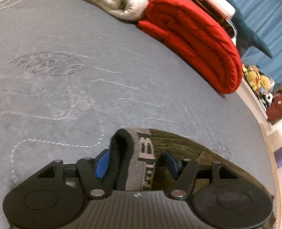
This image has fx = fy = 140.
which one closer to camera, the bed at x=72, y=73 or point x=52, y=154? Point x=52, y=154.
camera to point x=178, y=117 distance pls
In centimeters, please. 29.2 cm.
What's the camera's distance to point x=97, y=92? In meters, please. 0.213 m.
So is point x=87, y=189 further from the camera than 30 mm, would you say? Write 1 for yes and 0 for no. 1
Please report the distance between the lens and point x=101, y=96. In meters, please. 0.212 m.
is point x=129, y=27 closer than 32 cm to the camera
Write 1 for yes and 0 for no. 0
